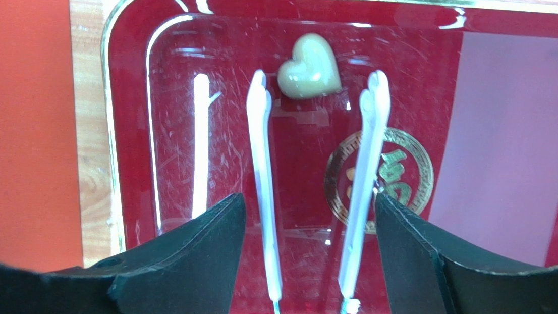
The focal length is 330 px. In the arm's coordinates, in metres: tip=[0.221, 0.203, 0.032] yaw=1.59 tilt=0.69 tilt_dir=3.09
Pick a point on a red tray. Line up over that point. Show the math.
Red tray: at (510, 151)
Going straight down, the gripper lands at: (308, 194)
Error right in the picture ≈ 0.103 m
Error up in the picture ≈ 0.020 m
Picture right, in the arm's axes = (cos(yaw), sin(yaw)) = (cos(1.59), sin(1.59)) = (-0.019, 1.000)
Picture up, in the arm's axes = (-sin(yaw), cos(yaw)) = (-1.000, -0.019)
Move = error right * picture right + error up * picture up = 0.103 * (-0.019, 1.000) + 0.020 * (-1.000, -0.019) = (-0.022, 0.103) m
Goal = tip + move = (0.221, 0.203) + (-0.022, 0.103) = (0.199, 0.306) m
Length of the move = sqrt((-0.022)^2 + 0.103^2) = 0.105 m
Lined up before the move (within 0.02 m)? 0.105 >= 0.02, so no
